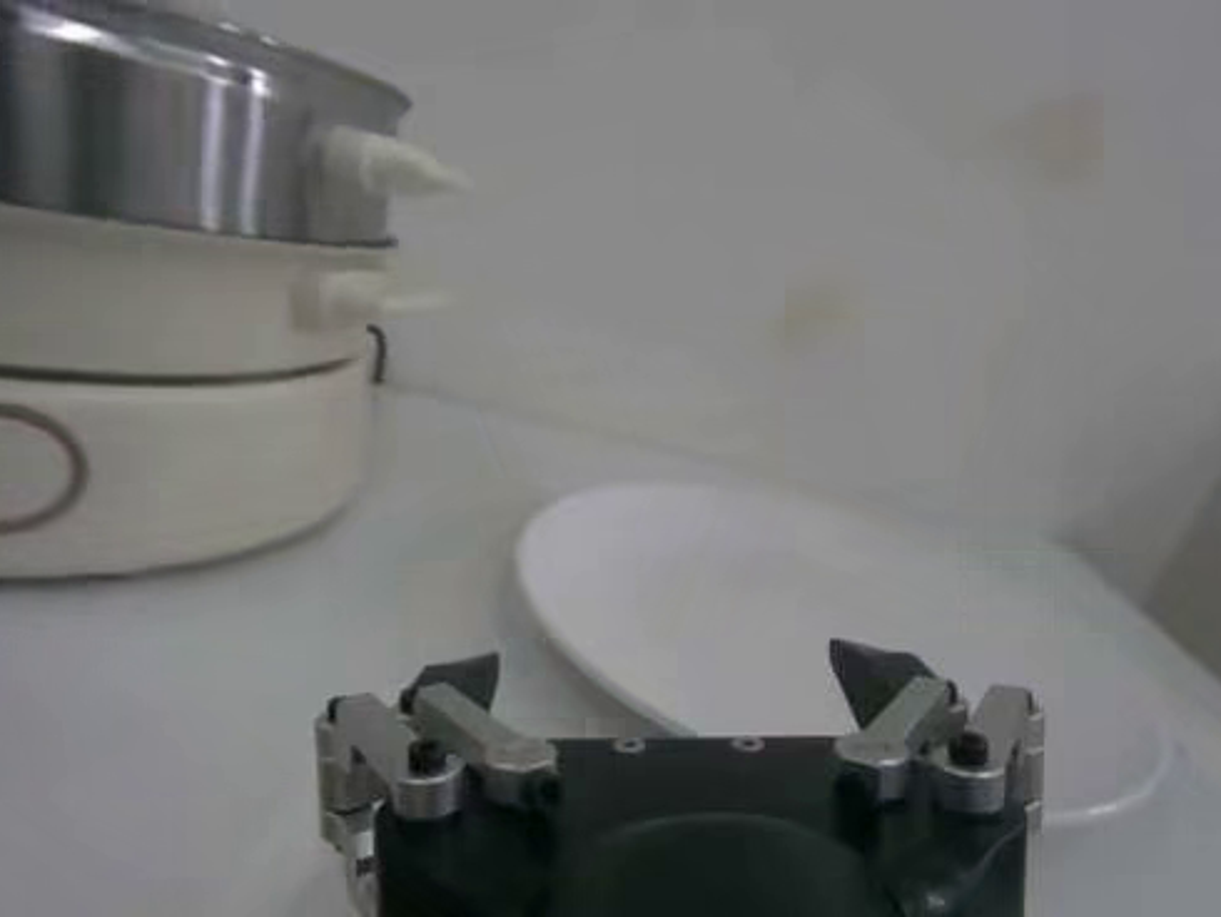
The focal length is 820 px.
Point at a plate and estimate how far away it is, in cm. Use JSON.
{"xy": [693, 586], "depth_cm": 45.4}
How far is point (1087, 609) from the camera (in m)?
0.56
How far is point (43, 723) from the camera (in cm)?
26.7
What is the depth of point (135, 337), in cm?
31.8
